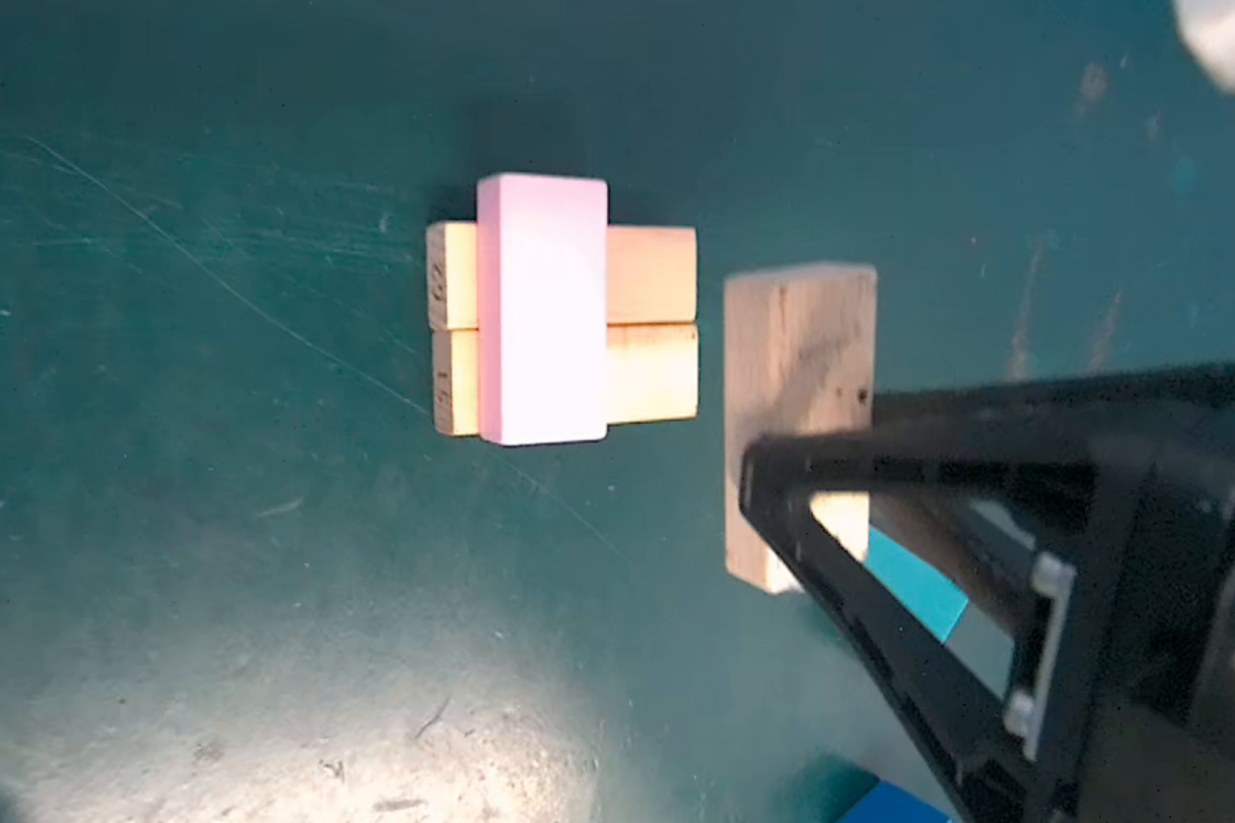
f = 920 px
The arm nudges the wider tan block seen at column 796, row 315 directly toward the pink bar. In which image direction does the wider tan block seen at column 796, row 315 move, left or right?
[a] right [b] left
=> b
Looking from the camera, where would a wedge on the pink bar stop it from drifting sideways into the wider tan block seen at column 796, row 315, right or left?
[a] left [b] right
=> b
